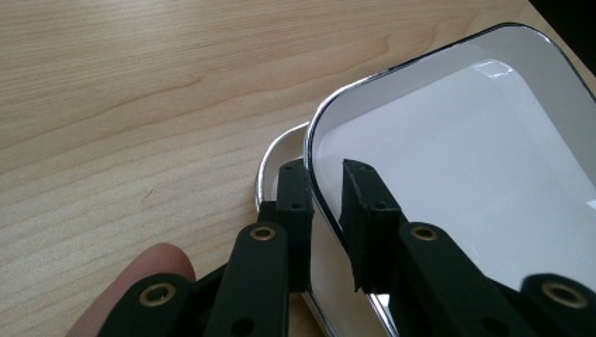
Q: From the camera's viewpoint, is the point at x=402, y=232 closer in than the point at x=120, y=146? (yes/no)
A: yes
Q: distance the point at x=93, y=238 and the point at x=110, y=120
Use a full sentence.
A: The estimated distance from the point at x=110, y=120 to the point at x=93, y=238 is 52 millimeters.
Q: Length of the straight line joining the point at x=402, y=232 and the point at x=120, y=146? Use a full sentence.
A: The real-world distance between the point at x=402, y=232 and the point at x=120, y=146 is approximately 120 millimeters.
